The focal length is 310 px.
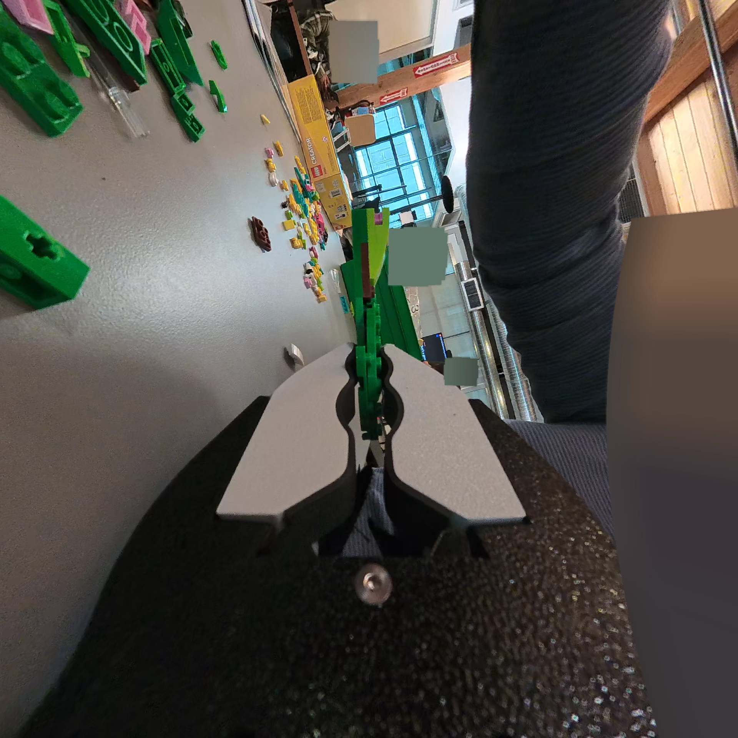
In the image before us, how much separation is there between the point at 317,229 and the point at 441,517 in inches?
18.97

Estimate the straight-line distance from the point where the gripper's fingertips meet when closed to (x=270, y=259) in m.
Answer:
0.122

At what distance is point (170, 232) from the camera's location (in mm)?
111

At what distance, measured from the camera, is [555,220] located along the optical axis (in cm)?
26.4

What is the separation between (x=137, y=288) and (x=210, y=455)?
0.053 m

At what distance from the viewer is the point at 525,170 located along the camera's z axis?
239mm

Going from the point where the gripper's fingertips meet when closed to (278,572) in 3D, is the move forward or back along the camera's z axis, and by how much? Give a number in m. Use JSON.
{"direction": "back", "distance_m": 0.093}

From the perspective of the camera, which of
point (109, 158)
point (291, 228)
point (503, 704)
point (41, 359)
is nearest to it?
point (503, 704)

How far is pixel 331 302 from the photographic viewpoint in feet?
1.458

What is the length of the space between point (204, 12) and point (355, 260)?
255 millimetres

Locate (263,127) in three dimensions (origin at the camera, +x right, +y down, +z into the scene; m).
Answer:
(-0.107, -0.245, 0.314)

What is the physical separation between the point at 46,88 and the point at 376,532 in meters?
0.271

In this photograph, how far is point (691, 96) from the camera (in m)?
2.353

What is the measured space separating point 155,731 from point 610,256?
379mm

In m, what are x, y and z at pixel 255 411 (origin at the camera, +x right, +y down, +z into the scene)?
(-0.033, 0.012, 0.089)

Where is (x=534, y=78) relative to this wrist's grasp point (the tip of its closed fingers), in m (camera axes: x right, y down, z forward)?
(0.101, -0.167, 0.044)

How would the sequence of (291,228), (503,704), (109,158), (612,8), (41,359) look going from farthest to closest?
(291,228), (612,8), (109,158), (41,359), (503,704)

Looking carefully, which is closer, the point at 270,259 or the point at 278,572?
the point at 278,572

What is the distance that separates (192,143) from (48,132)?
0.299 ft

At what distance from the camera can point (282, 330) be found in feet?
0.667

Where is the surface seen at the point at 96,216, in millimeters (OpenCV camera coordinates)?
(-71, -40, 81)

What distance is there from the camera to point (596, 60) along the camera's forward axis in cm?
17.6

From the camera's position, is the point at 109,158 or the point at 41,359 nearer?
the point at 41,359

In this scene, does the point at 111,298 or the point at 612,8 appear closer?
the point at 111,298

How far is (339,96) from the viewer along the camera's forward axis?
3157 millimetres

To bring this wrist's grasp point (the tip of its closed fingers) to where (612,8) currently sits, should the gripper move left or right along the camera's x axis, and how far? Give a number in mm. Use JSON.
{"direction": "right", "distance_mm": 128}

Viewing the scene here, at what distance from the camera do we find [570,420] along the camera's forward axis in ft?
1.152
